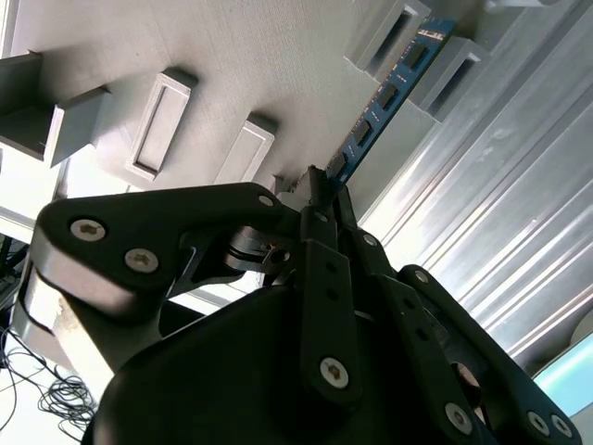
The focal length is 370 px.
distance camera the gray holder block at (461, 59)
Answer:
162 mm
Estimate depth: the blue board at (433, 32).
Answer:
137 mm
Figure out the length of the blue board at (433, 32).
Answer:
75 mm
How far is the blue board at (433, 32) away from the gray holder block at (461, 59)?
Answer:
33 mm
